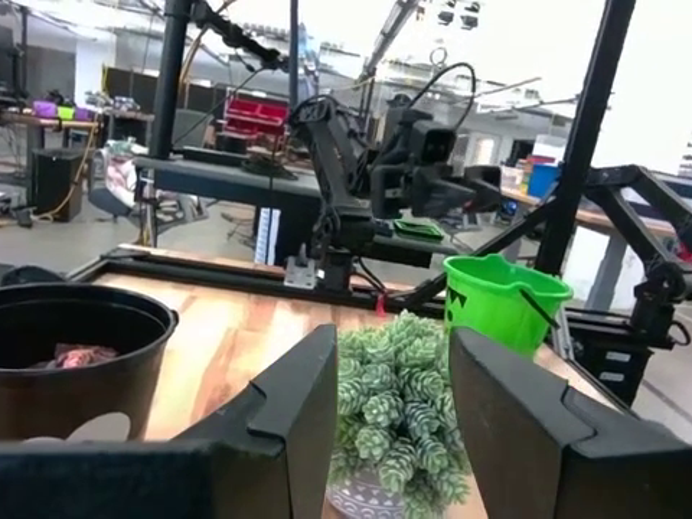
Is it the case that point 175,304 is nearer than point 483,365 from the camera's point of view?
No

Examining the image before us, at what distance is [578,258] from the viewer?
111.55 inches

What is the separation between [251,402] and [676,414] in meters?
3.105

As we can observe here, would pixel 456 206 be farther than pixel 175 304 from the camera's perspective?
No

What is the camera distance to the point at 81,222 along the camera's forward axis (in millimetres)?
4334

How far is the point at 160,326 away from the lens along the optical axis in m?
0.357

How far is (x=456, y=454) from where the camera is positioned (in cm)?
28.9

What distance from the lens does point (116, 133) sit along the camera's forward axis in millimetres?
4966

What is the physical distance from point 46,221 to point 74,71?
1.734 metres

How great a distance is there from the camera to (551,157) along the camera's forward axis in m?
3.107

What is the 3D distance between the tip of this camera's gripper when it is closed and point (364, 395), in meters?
0.195

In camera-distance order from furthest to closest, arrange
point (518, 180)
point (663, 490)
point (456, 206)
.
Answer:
1. point (518, 180)
2. point (456, 206)
3. point (663, 490)

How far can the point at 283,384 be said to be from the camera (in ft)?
0.244

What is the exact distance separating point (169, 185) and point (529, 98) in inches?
169.84

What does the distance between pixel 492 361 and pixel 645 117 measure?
478.6cm

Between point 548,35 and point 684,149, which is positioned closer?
point 684,149

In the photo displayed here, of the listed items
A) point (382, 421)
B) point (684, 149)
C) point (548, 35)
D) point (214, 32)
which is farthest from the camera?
point (548, 35)

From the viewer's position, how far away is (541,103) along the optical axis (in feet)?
14.831

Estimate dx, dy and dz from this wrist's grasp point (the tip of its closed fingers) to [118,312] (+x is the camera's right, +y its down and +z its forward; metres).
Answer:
(-0.195, 0.022, 0.269)

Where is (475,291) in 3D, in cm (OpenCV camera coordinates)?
(15.6, 3.9, 56.2)

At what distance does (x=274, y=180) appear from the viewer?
3.734ft

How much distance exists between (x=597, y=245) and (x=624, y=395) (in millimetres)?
2116

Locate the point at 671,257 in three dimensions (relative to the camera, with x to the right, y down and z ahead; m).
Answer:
(0.585, -0.004, 0.824)

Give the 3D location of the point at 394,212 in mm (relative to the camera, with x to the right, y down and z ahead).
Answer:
(58, -56, 560)

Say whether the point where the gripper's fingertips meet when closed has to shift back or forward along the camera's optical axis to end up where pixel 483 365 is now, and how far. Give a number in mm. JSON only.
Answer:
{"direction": "back", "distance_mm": 25}

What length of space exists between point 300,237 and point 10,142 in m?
5.094

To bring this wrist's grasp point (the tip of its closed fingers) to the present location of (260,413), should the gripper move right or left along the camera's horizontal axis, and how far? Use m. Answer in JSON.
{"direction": "left", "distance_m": 0.024}
